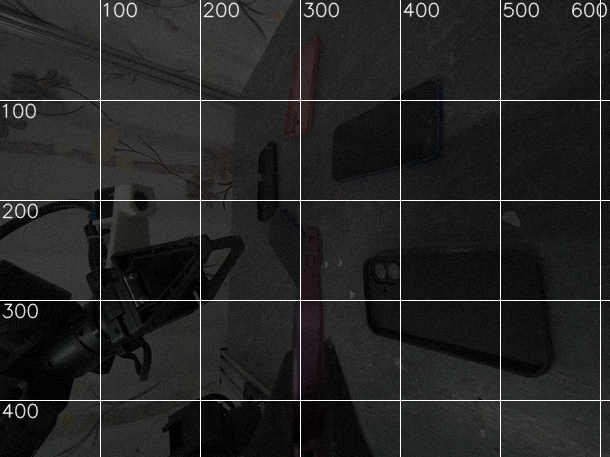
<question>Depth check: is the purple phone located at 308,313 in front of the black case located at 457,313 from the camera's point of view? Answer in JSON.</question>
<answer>{"result": true}</answer>
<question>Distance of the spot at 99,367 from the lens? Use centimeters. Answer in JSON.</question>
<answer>{"result_cm": 27.8}</answer>
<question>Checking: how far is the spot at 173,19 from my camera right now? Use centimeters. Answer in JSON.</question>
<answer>{"result_cm": 59.9}</answer>
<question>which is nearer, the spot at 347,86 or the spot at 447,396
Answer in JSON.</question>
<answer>{"result": "spot at 447,396"}</answer>
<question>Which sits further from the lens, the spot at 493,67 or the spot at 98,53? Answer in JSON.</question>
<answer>{"result": "spot at 98,53"}</answer>
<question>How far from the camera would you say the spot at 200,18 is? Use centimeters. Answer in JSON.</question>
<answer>{"result_cm": 59.7}</answer>
